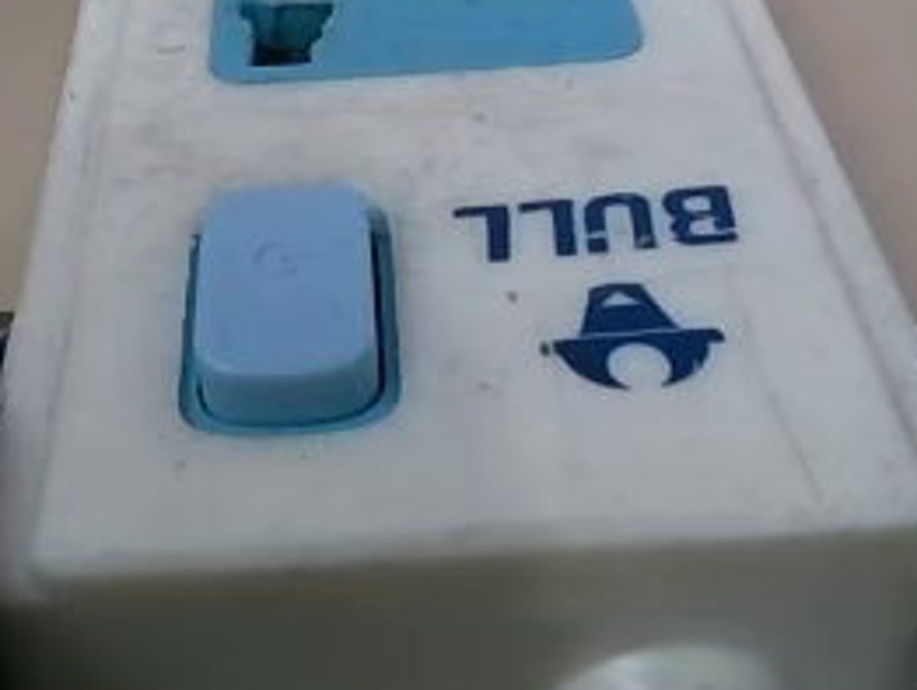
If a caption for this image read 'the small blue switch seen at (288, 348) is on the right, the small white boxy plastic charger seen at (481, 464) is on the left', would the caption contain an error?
yes
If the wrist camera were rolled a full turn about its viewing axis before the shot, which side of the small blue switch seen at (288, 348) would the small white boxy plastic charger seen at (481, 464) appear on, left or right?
right
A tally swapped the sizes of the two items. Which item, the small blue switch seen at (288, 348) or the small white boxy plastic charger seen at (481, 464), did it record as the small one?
the small white boxy plastic charger
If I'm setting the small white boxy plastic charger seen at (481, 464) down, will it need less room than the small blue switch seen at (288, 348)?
no
